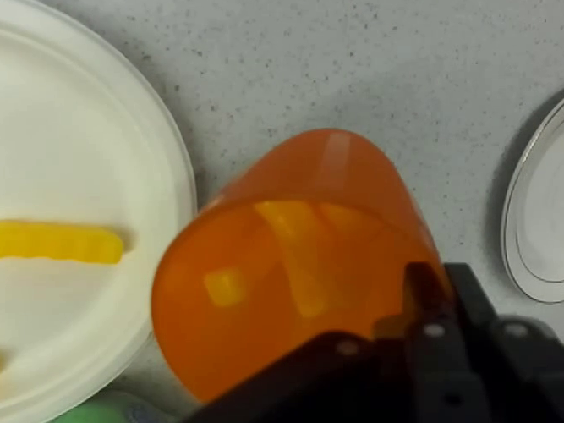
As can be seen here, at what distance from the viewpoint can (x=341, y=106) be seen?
1.010ft

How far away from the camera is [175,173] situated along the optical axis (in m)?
0.262

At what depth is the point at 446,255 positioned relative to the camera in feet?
1.258

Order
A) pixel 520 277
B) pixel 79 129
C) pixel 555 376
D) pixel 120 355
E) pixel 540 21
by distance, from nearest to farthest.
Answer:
pixel 555 376
pixel 79 129
pixel 120 355
pixel 540 21
pixel 520 277

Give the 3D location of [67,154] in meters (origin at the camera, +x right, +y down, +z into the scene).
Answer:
(-0.084, -0.022, 0.250)

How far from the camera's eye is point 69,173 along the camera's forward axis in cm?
25.3

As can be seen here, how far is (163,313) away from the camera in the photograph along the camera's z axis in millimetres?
167

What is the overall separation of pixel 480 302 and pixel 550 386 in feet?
0.144

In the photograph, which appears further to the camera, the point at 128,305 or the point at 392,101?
the point at 392,101

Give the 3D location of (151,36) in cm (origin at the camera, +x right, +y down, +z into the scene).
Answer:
(-5.2, -7.0, 25.5)

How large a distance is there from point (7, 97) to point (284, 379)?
17.3cm

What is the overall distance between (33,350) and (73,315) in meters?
0.021

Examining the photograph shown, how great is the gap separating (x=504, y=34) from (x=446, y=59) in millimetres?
43

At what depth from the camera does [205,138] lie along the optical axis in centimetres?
28.0

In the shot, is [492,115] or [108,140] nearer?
[108,140]

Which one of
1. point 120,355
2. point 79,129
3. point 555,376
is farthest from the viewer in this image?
point 120,355

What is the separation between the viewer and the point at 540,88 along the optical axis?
37.2 centimetres

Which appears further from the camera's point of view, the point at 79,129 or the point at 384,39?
the point at 384,39

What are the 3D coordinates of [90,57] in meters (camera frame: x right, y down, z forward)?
(-0.068, -0.055, 0.229)

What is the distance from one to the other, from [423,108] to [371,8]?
0.064 meters

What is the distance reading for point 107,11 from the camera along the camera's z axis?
0.244 m

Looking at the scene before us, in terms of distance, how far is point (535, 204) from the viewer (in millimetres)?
409

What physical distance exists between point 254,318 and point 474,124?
8.61 inches
